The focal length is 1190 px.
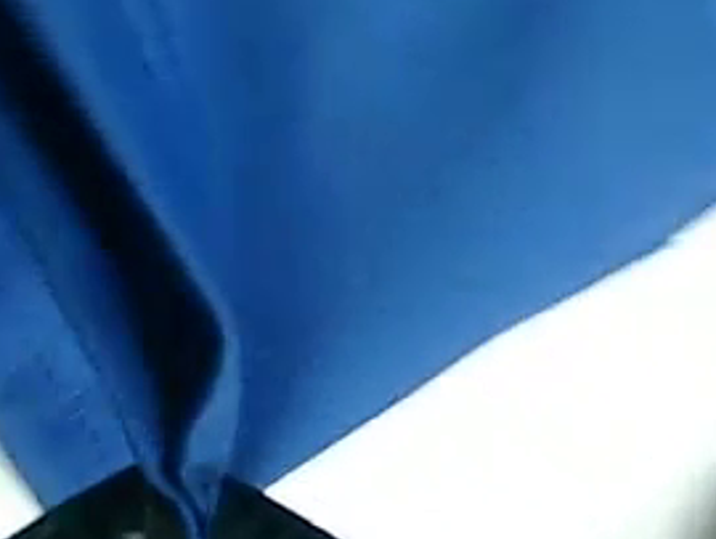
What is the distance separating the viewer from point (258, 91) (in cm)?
15.7

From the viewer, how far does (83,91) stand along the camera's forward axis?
14.5cm

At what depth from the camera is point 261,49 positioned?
0.512 ft

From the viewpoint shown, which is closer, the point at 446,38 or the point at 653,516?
the point at 446,38

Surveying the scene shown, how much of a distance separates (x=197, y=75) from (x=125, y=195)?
0.02 meters

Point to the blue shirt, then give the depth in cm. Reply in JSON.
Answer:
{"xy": [391, 43], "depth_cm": 16.0}

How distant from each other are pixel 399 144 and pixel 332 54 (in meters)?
0.01

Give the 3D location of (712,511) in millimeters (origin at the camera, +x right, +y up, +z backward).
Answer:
(59, -41, -205)

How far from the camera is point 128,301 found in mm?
154

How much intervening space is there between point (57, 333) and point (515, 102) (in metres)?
0.07

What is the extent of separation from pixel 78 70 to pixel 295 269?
0.04 meters

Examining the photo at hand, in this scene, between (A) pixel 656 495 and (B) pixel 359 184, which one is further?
(A) pixel 656 495

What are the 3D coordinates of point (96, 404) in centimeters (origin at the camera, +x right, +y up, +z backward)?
(-3.6, -1.9, -16.3)

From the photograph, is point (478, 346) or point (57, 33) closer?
point (57, 33)

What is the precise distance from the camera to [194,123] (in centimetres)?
15.6

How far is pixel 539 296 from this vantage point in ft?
0.58

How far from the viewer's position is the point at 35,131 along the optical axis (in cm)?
14.7

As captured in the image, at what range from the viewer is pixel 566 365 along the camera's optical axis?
188mm
